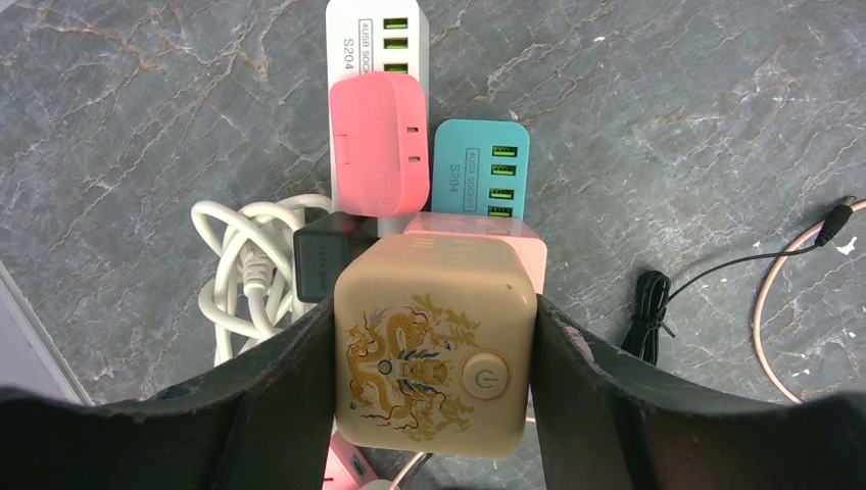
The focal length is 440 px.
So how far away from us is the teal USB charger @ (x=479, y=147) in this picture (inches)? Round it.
9
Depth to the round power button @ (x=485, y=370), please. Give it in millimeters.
119
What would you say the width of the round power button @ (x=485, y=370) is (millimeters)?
12
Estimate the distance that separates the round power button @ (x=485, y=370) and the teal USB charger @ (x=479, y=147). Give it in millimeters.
136
